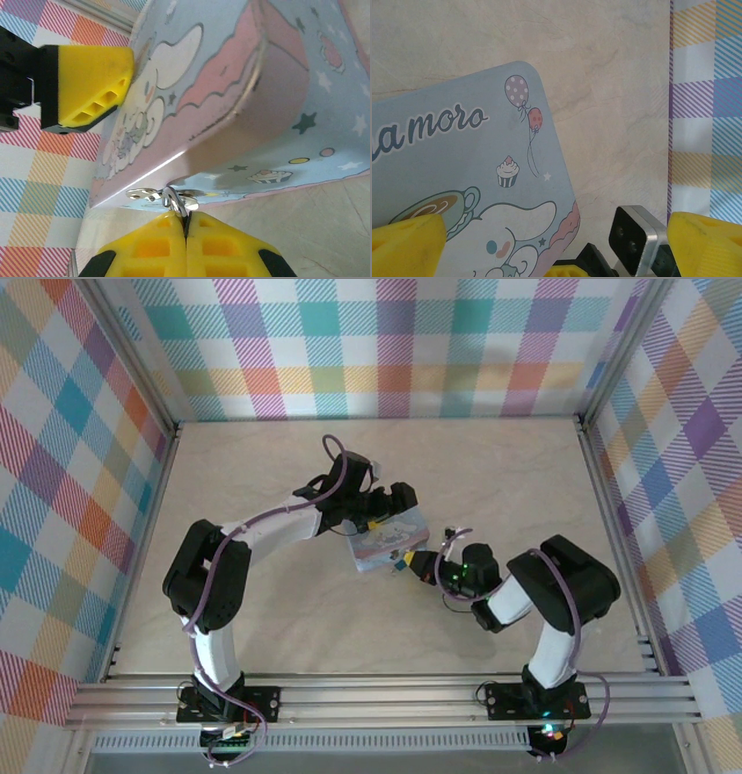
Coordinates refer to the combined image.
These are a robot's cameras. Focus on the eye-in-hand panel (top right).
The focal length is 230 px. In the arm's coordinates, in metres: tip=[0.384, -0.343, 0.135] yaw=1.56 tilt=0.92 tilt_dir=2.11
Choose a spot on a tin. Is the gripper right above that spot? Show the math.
Tin: pixel (459, 174)
Going straight down, the gripper lands at: (501, 206)
Offset right in the picture ≈ -0.022 m
Offset up in the picture ≈ 0.021 m
Picture right, in the arm's axes = (cos(yaw), sin(yaw)) = (cos(1.56), sin(1.56)) = (0.011, 1.000)
Picture up, in the arm's axes = (-sin(yaw), cos(yaw)) = (-1.000, 0.011)
Move = offset right · picture right + offset up · picture up = -0.022 · (0.011, 1.000) + 0.021 · (-1.000, 0.011) = (-0.021, -0.022) m
Goal = tip + move = (0.384, -0.343) + (-0.021, -0.022) = (0.363, -0.365) m
Distance to move = √((-0.021)² + (-0.022)²) = 0.030 m
Lined up (within 0.02 m)? 0.030 ≥ 0.02, so no
